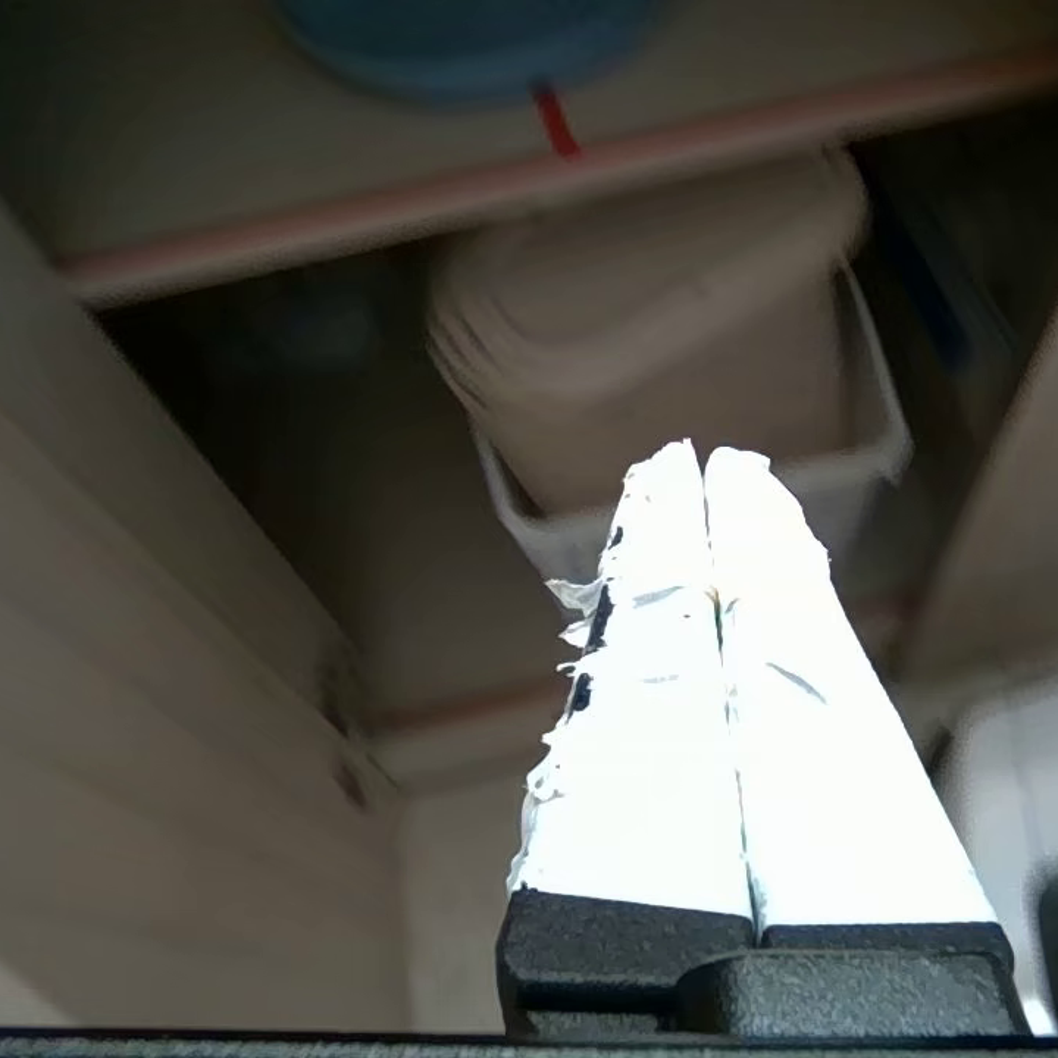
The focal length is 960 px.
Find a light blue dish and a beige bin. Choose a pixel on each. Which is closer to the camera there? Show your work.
Light blue dish: pixel (440, 53), depth ≈ 41.8 cm
Beige bin: pixel (637, 325), depth ≈ 48.5 cm
Comparison: 41.8 < 48.5
Closer to the camera: light blue dish
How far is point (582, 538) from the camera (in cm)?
57.6
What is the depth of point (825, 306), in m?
0.53
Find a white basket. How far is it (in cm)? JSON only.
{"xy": [832, 479], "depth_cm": 57.7}
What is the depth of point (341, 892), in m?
0.56
